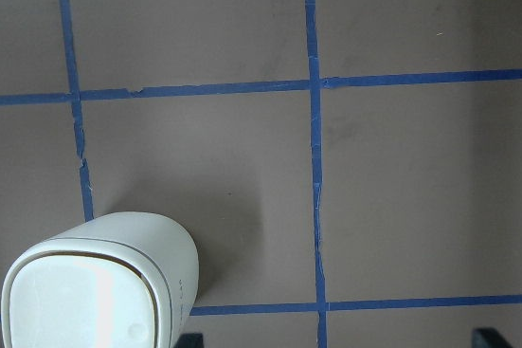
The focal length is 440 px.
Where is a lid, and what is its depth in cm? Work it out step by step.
Position in the image: (82, 316)
Edges: (10, 321), (155, 327)
Size in pixels = sqrt((155 - 10)^2 + (327 - 321)^2) = 145 px
Physical size ≈ 11.3 cm
Distance = focal length * physical size / size in pixels = 440 * 11.3 / 145 = 34.3 cm
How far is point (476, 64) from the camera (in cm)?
43.4
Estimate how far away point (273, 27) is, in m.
0.429
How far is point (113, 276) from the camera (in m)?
0.330
